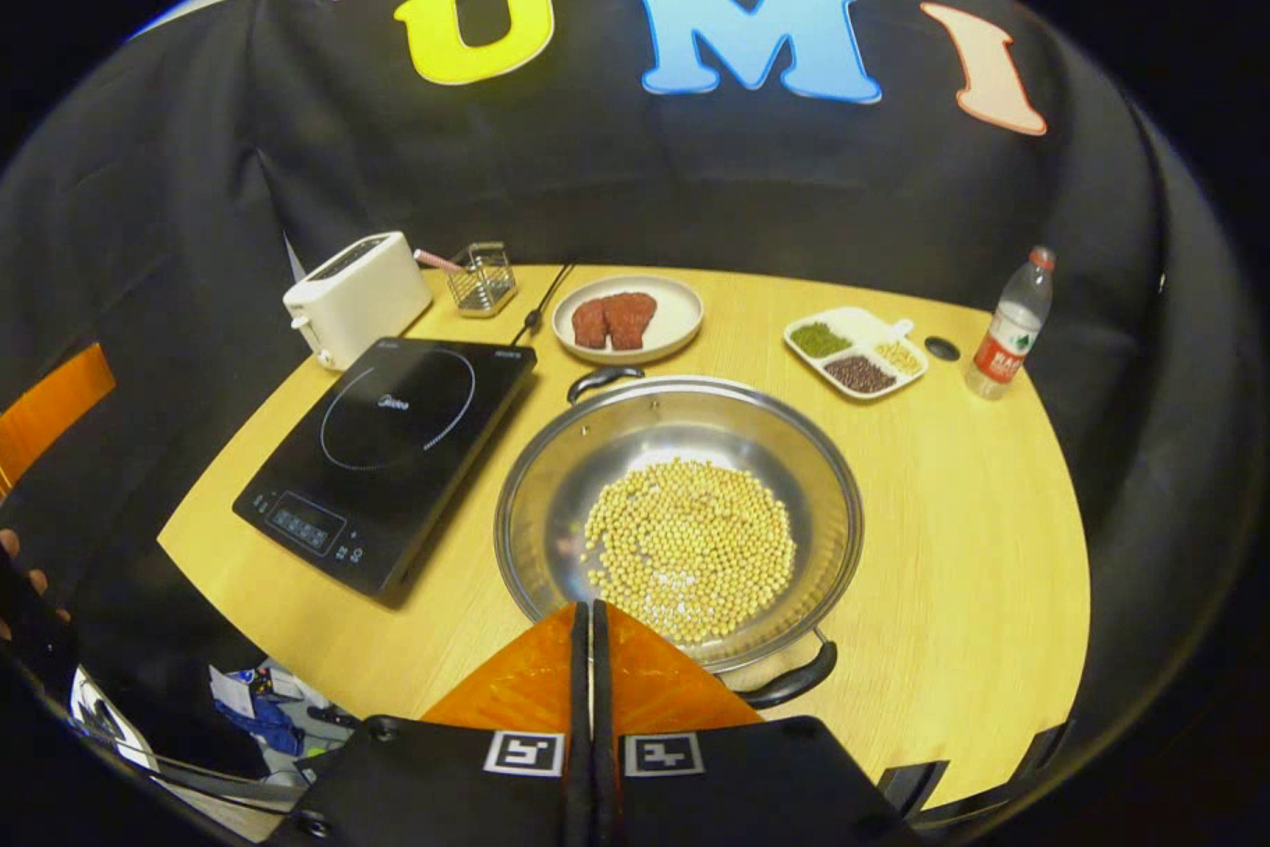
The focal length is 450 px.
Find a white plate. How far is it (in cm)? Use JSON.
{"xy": [674, 323], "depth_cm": 58.1}
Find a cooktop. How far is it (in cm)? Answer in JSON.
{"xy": [346, 493], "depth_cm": 38.1}
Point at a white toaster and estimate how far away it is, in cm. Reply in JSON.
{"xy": [358, 298], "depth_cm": 57.1}
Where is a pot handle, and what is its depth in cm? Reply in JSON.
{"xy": [599, 375], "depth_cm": 48.1}
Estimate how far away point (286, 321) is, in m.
0.921
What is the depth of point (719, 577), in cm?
33.0
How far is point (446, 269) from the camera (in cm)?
61.0
